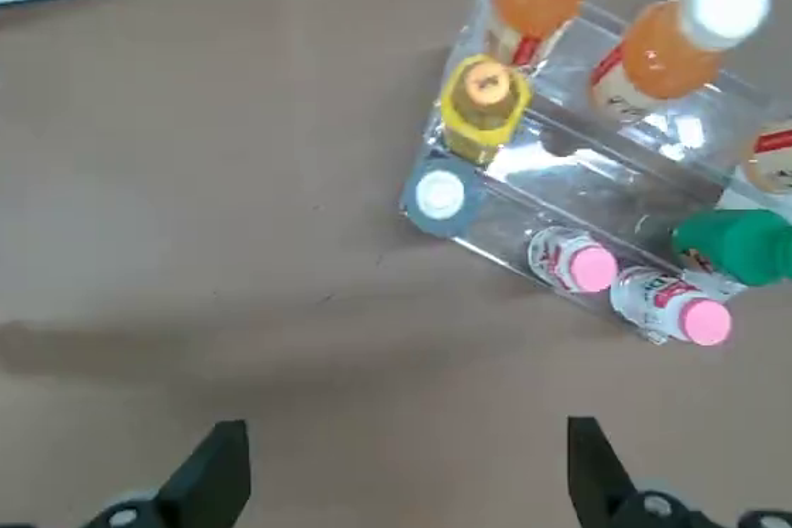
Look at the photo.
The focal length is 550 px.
> Is the tool tip left of the green bottle?
[a] Yes
[b] No
a
> Is the green bottle higher or lower than the gripper's aim point in the wrist camera, and by what distance in m?
up by 0.010 metres
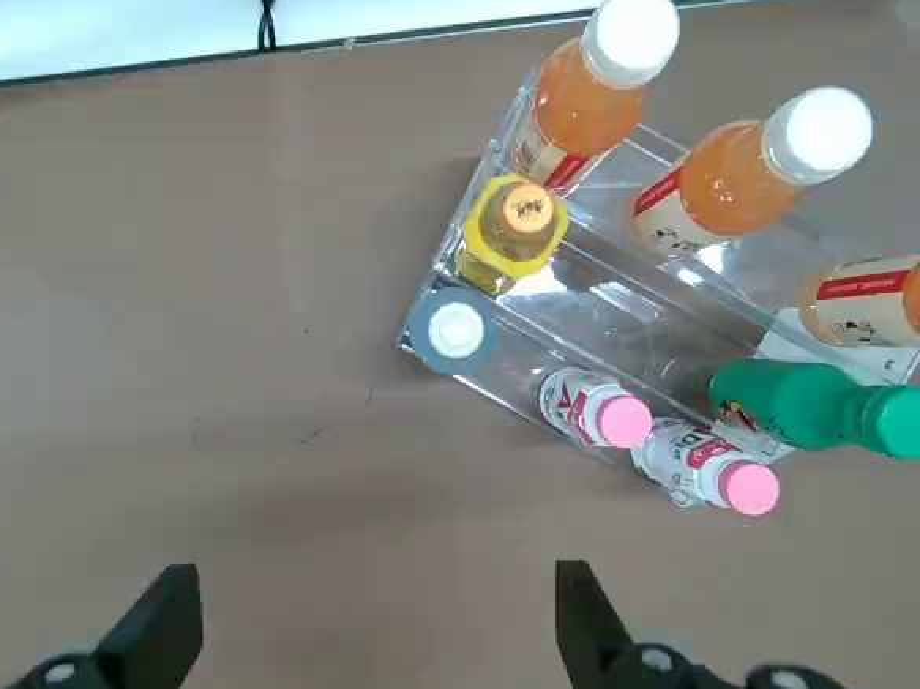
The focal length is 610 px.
> Is the tool tip left of the green bottle?
[a] No
[b] Yes
b
